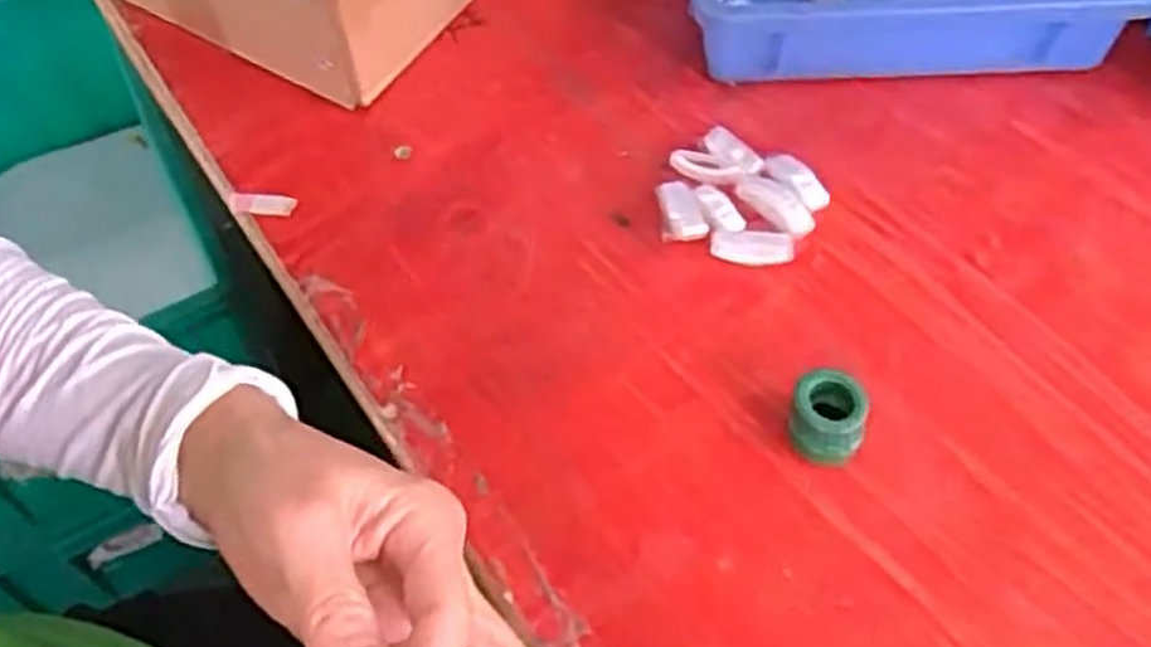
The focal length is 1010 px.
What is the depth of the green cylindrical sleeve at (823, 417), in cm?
43.9
